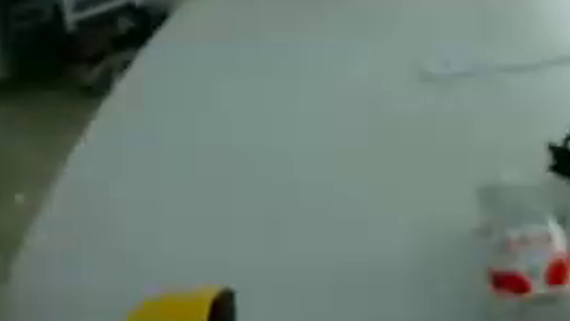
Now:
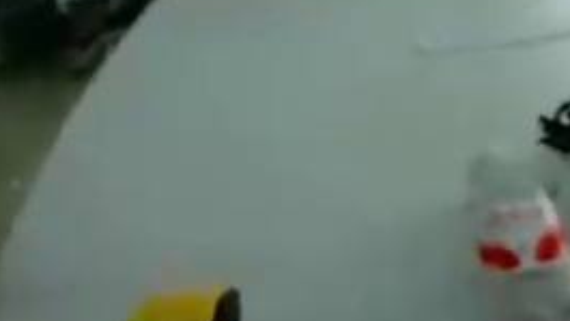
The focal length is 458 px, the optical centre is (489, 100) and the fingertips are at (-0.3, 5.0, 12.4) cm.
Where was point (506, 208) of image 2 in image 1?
[516, 235]
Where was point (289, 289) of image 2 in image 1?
[293, 306]
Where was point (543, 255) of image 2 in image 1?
[552, 280]
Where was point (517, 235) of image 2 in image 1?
[527, 262]
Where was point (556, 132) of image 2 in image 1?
[564, 159]
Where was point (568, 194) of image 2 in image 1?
out of view
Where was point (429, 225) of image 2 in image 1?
[438, 249]
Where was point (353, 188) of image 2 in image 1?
[363, 212]
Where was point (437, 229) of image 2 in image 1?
[446, 253]
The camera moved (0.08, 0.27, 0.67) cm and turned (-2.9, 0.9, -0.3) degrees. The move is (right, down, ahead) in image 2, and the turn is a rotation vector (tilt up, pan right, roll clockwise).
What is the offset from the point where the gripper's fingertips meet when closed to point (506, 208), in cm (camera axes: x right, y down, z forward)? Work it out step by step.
Same point in image 1: (516, 235)
Lens distortion: small
With the camera's turn undone = (516, 235) rotated by (2.9, -0.9, 0.3) degrees = (508, 210)
Parallax in x = 508 - 506 = 2 px, too small to triangulate
Depth ≈ 23.7 cm
Right of the camera = (x - centre x) · depth / focal length = (506 - 489) · 23.7 / 458 = 0.9 cm
Down from the camera = (y - centre y) · depth / focal length = (208 - 100) · 23.7 / 458 = 5.6 cm
Offset = (right, down, depth) - fingertips = (0.9, 5.6, 23.7) - (-0.3, 5.0, 12.4) = (1.2, 0.6, 11.3) cm
Between the fingers? no
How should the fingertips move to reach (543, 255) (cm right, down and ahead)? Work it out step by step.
Same point in image 1: (552, 280)
Lens distortion: too large to triangulate
Depth ≈ 20.9 cm
Right of the camera ≈ 2.5 cm
Down from the camera ≈ 7.4 cm
Offset = (right, down, depth) - fingertips = (2.5, 7.4, 20.9) - (-0.3, 5.0, 12.4) = (2.8, 2.4, 8.5) cm
Between the fingers? no
